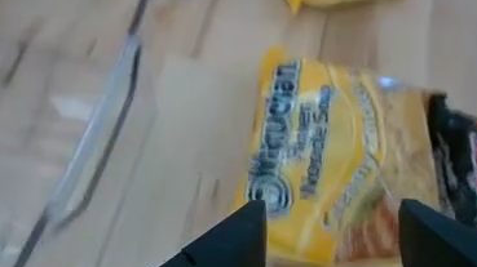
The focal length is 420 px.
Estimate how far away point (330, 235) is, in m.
0.20
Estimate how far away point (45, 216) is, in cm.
22.0
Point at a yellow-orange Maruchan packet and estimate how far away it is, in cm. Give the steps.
Pixel: (339, 147)
Edges: (249, 149), (436, 185)
Size in pixels = sqrt((436 - 249)^2 + (185 - 149)^2) = 190 px
True size: about 9.8 cm
Depth = focal length * true size / size in pixels = 420 * 9.8 / 190 = 21.7 cm
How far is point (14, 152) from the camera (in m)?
0.23
